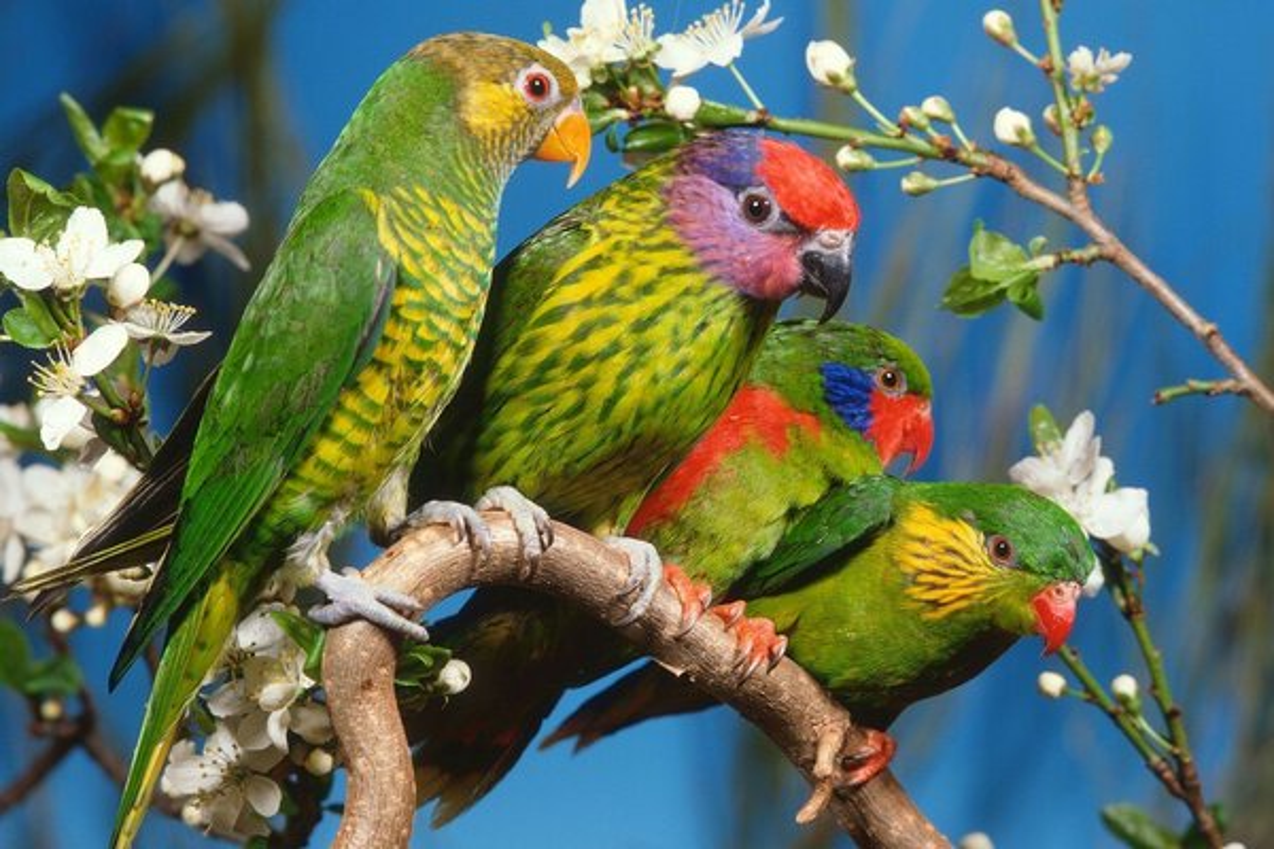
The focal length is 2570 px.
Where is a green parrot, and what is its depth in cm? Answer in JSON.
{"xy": [334, 366], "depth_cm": 51.6}
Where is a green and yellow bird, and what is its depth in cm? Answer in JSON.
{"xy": [888, 599], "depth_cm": 63.0}
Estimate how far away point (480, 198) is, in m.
0.541
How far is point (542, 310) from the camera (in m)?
0.570
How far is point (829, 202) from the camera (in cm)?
55.5
